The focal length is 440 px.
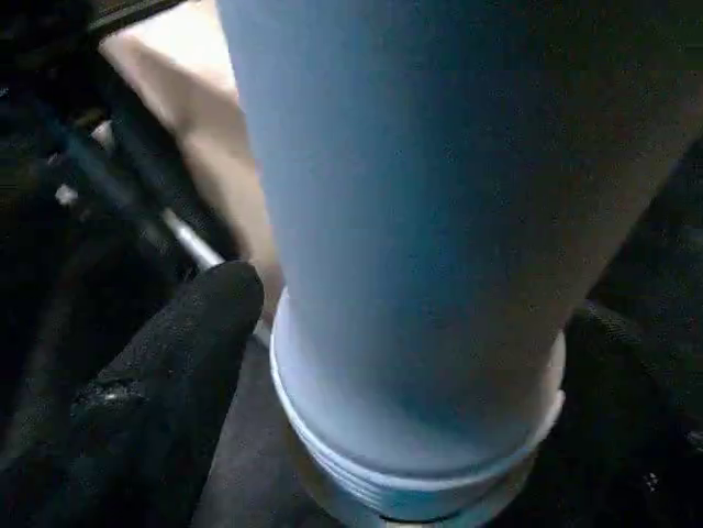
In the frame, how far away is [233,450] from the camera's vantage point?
0.119 m

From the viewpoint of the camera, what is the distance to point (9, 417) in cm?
12.4

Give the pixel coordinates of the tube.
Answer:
(441, 219)

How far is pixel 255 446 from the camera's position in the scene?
0.392ft

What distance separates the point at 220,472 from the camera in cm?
11.7

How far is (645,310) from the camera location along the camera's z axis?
138 millimetres

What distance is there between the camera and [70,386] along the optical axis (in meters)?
0.131

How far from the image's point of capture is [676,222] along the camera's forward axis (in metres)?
0.157

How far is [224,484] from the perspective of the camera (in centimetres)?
11.5
